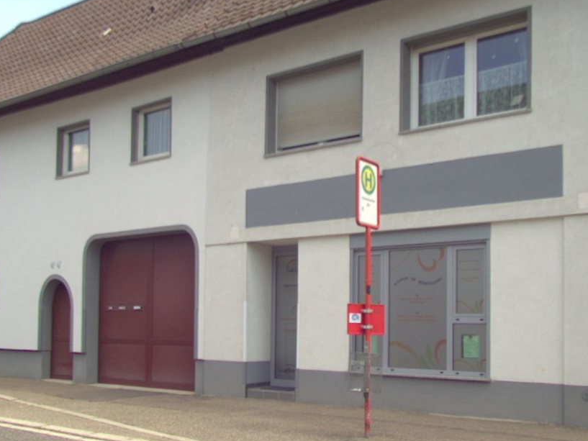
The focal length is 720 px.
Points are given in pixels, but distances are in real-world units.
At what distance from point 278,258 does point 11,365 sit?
293 inches

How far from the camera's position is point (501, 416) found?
9321mm

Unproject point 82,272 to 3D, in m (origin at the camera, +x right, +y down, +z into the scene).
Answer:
(-4.39, 1.04, 14.59)

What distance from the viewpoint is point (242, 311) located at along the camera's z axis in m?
12.0

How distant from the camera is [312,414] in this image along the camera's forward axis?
10.1m

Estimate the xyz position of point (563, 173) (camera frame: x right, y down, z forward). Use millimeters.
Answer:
(3335, -554, 9262)

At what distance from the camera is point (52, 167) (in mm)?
15556

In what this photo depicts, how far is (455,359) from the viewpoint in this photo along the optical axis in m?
9.90

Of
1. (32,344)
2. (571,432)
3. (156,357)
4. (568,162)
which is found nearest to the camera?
(571,432)

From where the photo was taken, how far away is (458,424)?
9048 millimetres

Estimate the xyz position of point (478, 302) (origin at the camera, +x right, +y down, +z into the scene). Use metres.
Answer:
(2.48, 1.09, 9.82)

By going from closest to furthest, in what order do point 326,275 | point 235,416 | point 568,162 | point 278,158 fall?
point 568,162 < point 235,416 < point 326,275 < point 278,158

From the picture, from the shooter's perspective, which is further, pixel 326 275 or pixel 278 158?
pixel 278 158

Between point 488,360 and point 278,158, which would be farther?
point 278,158

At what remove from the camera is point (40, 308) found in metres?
15.4

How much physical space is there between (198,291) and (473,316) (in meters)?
4.99

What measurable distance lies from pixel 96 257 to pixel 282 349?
4.86 metres

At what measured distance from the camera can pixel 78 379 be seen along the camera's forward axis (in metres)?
14.4

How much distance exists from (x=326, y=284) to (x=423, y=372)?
2.03 m

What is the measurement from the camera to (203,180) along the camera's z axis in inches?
507

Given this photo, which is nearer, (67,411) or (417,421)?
(417,421)

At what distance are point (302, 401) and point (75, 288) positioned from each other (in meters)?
6.09

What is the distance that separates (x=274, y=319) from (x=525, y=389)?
184 inches
